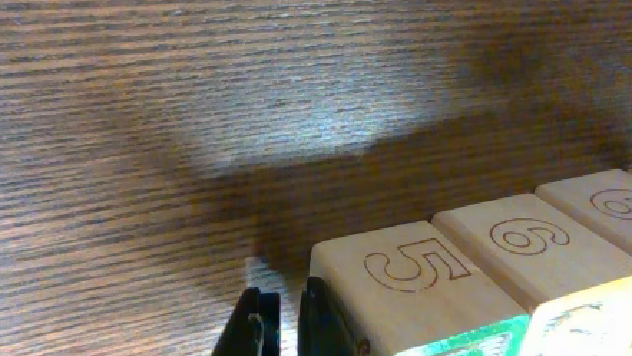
Q: Please determine whether the spot at (371,283) is closer to the camera than the spot at (559,99).
A: Yes.
Q: I'm trying to tell which is farther from the camera, the spot at (171,328) or the spot at (138,151).
A: Probably the spot at (171,328).
Q: Please compute the straight-line distance between the spot at (559,99) and the spot at (138,151).
A: Somewhere around 96 mm.
Q: Could you tell me how far apart the spot at (400,9) and the spot at (171,328) really are?
A: The distance is about 79 mm.
